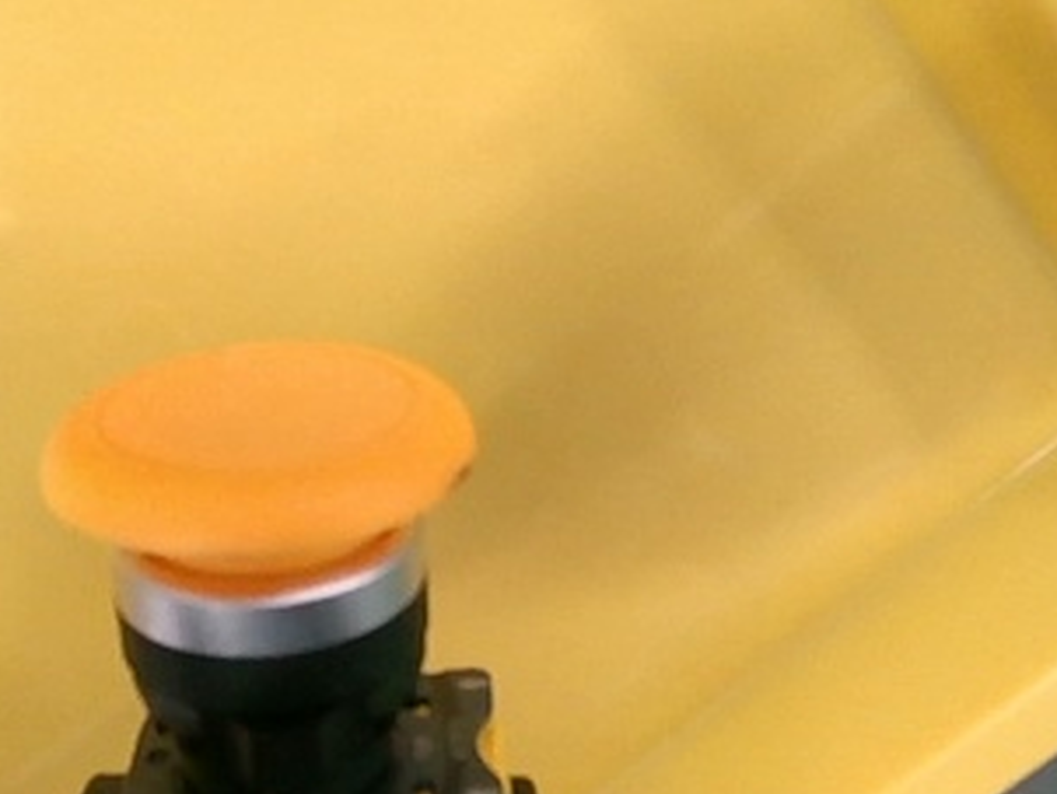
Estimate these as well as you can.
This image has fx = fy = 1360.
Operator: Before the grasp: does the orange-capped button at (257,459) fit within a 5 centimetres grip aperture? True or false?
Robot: True.
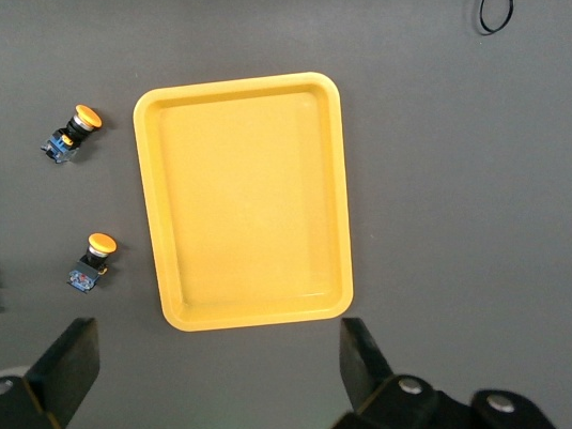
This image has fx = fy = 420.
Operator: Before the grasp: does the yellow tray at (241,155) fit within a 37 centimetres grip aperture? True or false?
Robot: True.
